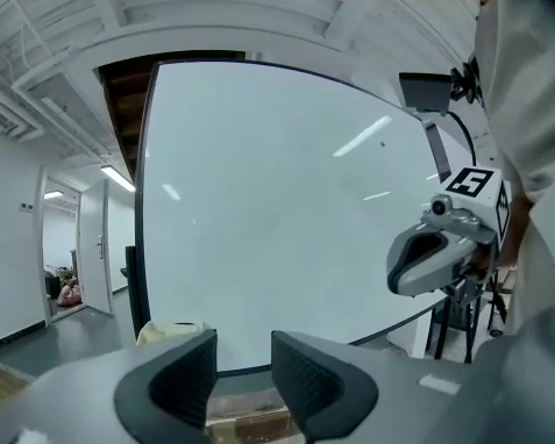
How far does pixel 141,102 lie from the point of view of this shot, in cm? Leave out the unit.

119.3

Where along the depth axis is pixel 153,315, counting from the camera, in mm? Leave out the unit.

274

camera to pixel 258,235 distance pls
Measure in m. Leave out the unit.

0.383

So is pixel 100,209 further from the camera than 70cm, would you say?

Yes.

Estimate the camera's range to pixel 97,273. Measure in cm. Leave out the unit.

162.5

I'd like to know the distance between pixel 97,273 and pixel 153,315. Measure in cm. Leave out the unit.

270.9

